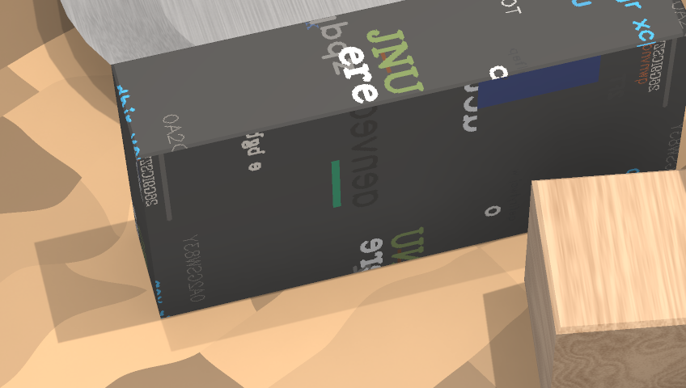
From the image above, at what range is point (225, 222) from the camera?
0.731m

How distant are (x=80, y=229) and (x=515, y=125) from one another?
155mm

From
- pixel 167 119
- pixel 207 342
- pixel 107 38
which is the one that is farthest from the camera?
pixel 107 38

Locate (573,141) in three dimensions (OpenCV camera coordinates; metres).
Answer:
(0.073, -0.017, 0.746)

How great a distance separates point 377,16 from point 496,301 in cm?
10.6

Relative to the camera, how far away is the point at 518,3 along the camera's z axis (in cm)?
72.7

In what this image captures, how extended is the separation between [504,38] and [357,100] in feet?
0.166

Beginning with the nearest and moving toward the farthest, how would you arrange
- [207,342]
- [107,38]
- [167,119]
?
[167,119]
[207,342]
[107,38]

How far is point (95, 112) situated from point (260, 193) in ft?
0.371

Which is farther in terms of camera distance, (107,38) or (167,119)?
(107,38)

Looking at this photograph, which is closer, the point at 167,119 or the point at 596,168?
the point at 167,119

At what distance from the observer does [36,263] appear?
0.778 meters

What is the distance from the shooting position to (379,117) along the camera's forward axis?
0.710m

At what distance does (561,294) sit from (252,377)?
0.111 metres

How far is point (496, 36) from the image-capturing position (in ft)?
2.359

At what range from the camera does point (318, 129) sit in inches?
27.81

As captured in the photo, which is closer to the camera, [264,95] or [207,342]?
[264,95]

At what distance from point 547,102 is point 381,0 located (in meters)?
0.129

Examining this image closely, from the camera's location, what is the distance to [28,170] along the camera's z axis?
2.627ft

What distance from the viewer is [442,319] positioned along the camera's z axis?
0.761 m

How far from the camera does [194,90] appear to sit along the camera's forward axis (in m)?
0.709

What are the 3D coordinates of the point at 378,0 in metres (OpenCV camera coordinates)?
(0.013, -0.069, 0.838)

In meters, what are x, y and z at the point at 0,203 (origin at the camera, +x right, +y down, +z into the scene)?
(-0.116, 0.003, 0.793)
